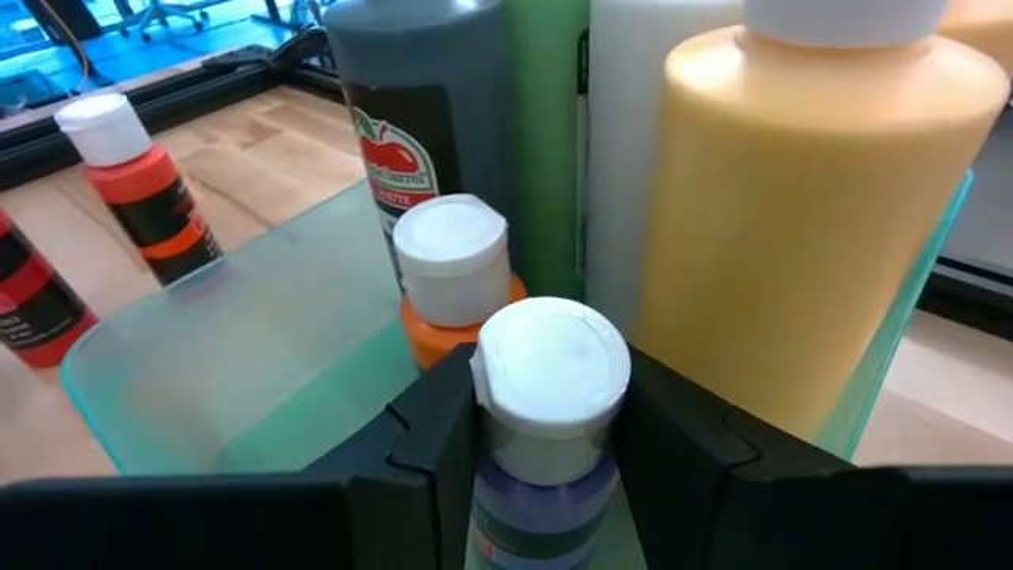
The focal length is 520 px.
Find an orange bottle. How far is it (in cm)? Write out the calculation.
Position in the image: (456, 277)
Opposite edges: (405, 290), (509, 261)
Apparent size = √((509 - 405)² + (290 - 261)²) = 108 px
Actual size ≈ 2.5 cm
Distance from the camera = focal length · actual size / apparent size = 520 · 2.5 / 108 = 12.0 cm
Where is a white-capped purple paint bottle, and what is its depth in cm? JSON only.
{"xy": [545, 395], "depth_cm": 8.6}
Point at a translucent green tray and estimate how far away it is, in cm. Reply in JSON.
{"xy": [238, 357], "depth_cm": 18.7}
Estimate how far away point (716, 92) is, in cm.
7.7
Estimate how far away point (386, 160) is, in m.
0.149
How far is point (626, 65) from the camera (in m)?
0.136
